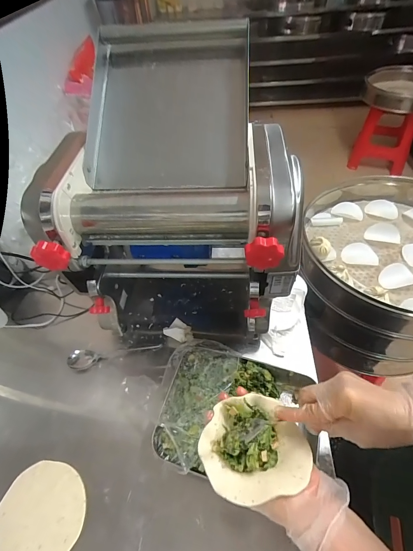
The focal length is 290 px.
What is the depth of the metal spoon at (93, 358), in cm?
60.4
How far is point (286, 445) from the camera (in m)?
0.317
